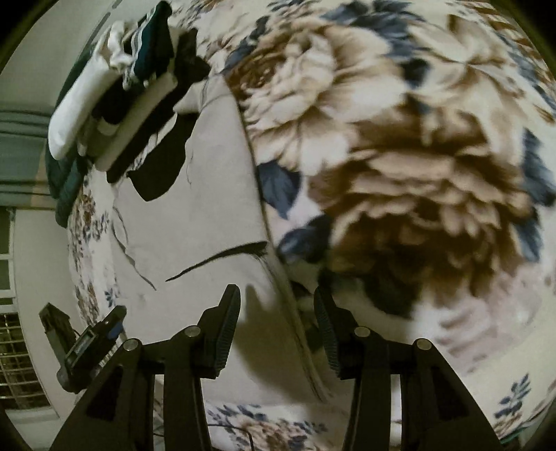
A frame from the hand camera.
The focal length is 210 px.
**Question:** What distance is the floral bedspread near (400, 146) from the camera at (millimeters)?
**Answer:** About 107 millimeters.

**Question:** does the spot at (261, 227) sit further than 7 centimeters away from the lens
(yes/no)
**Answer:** Yes.

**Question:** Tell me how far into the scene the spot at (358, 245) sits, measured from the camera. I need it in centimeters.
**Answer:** About 12 centimeters.

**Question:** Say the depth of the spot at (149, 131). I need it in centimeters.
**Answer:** About 25 centimeters.

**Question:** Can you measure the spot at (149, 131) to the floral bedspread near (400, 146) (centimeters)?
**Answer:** About 32 centimeters.

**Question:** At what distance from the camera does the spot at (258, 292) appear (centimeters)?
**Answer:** About 15 centimeters.

